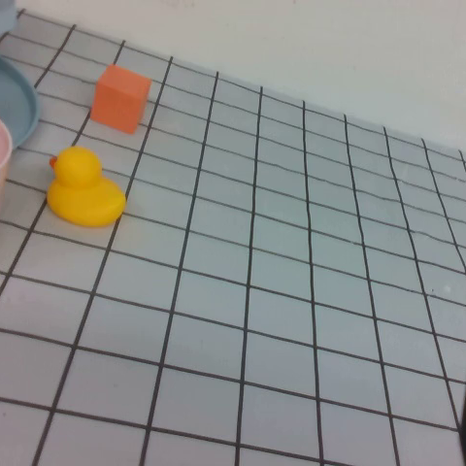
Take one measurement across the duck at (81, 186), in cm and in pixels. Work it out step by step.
True size ≈ 4.6 cm
Edges: (53, 180), (124, 196)
Size in the image = sqrt((124 - 53)^2 + (196 - 180)^2) = 73 px
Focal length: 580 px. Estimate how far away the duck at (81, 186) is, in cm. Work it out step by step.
Depth = focal length * true size / size in the image = 580 * 4.6 / 73 = 36.5 cm
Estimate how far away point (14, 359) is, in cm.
30.0
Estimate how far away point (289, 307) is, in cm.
40.0
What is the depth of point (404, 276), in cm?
47.3
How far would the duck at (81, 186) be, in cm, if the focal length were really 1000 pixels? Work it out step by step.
Depth = focal length * true size / size in the image = 1000 * 4.6 / 73 = 63.0 cm
